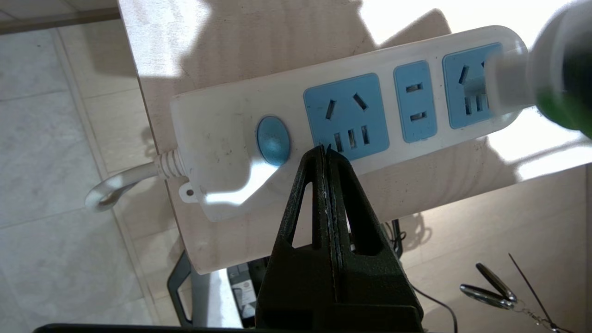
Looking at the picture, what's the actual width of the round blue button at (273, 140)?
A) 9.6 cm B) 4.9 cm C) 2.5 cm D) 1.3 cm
D

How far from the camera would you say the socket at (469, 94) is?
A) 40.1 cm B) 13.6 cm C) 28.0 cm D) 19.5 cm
B

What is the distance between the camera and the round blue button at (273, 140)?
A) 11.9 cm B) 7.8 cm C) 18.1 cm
A

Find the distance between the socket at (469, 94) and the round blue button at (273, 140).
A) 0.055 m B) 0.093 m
B

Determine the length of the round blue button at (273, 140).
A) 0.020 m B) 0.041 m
A

